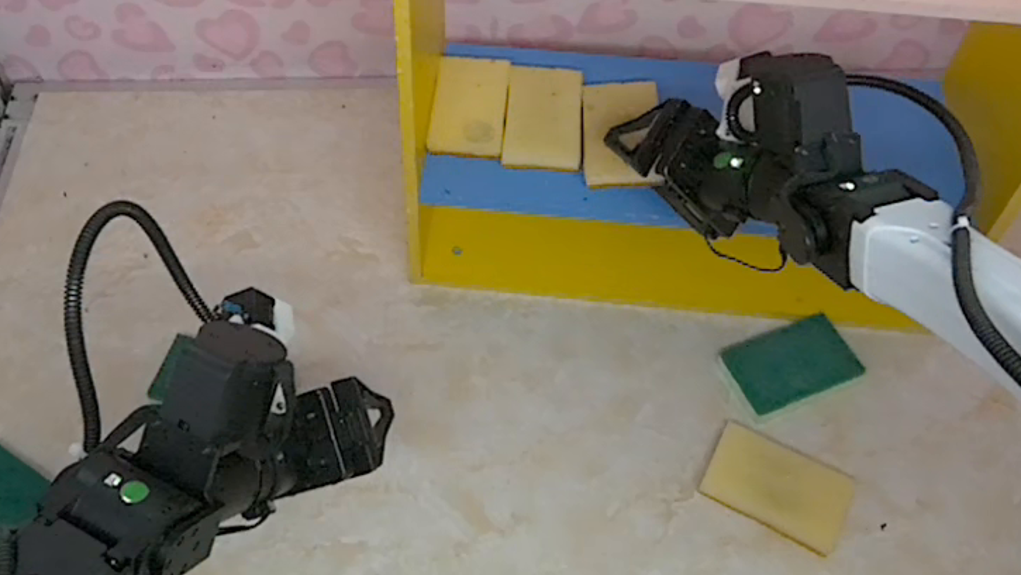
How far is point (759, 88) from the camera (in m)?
0.755
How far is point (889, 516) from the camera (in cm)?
90.2
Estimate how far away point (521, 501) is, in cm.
91.3
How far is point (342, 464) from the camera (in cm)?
71.7
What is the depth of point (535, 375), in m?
0.990
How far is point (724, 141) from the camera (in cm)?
83.6
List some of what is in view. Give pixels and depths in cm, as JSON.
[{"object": "green scouring pad", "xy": [772, 369], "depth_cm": 98.0}]
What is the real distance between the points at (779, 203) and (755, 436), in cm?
30.5
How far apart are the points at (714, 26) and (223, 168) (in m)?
0.585
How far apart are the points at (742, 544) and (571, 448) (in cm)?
16.4
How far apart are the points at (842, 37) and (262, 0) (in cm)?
67.1
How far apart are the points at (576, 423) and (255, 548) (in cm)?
30.4
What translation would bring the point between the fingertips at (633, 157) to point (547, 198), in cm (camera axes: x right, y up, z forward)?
-7.5, -3.6, 1.3
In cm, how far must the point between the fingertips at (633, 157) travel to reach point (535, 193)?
9.3
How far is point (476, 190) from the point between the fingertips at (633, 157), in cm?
14.2
